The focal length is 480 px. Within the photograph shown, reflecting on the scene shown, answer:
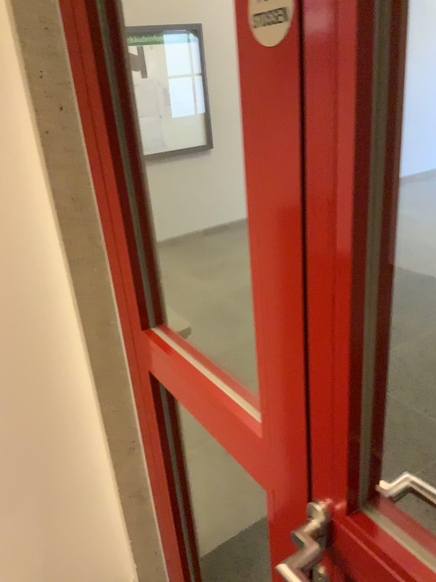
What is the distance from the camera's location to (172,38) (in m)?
1.12

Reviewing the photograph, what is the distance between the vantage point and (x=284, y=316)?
1.67ft

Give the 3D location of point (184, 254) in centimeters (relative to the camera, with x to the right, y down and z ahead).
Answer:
(-9, -8, 134)

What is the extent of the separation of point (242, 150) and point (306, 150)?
0.34ft

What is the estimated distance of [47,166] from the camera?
97cm

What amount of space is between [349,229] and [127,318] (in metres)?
0.69

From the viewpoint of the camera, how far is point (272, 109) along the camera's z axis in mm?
441

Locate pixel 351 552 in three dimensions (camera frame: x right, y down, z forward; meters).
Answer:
(0.15, 0.30, 0.54)

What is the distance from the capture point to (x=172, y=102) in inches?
46.7

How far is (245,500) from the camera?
1.74 metres

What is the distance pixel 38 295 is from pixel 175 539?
0.71 metres

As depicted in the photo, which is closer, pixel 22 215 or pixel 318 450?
pixel 318 450

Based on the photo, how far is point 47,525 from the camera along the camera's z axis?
4.42 feet

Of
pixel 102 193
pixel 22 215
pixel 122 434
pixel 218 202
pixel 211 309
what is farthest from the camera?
pixel 211 309

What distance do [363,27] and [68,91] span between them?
697 millimetres

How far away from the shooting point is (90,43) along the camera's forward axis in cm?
79

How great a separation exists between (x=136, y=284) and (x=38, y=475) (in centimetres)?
67

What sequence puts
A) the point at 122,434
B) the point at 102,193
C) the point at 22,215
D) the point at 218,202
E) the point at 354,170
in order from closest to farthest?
the point at 354,170, the point at 102,193, the point at 22,215, the point at 122,434, the point at 218,202

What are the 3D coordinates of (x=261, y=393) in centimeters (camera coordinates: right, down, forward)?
(6, 14, 62)

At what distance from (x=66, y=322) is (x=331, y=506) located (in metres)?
0.85

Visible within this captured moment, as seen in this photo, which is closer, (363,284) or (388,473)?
(363,284)

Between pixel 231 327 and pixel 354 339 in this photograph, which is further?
pixel 231 327

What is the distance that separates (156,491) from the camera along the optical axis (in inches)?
49.2
